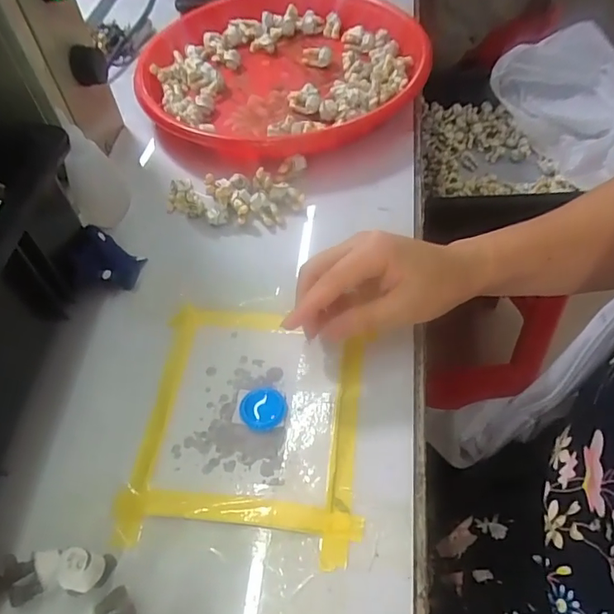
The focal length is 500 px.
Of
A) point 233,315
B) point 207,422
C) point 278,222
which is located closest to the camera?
point 207,422

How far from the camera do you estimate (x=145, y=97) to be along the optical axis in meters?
0.50

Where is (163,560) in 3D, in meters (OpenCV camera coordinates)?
(-0.080, 0.141, 0.270)

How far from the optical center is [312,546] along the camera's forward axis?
0.27 metres

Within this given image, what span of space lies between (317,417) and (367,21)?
523 millimetres

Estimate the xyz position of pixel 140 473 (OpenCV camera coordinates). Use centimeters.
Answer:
(-10.1, 10.2, 30.0)

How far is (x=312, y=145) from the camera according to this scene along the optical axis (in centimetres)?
46.5

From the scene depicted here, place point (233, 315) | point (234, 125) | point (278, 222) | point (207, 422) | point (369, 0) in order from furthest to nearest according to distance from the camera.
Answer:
1. point (369, 0)
2. point (234, 125)
3. point (278, 222)
4. point (233, 315)
5. point (207, 422)

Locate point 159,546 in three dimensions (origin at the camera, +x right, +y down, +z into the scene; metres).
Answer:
(-0.083, 0.135, 0.274)

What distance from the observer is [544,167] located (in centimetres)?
83.0

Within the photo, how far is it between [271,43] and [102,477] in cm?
50.5

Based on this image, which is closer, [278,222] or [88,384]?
[88,384]

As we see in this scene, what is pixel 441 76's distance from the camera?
1.25 m

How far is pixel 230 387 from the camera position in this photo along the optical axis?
33.6cm

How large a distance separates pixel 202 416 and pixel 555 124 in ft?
2.58

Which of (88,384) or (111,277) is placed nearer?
(88,384)

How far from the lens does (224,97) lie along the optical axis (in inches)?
21.75

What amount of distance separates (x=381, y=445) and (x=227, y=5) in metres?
0.55

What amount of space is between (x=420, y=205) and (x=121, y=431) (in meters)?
0.30

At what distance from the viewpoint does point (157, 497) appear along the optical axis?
11.41 inches

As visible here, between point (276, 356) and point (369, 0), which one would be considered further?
point (369, 0)

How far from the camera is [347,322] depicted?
319 mm

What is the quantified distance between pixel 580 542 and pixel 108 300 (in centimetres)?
35.2
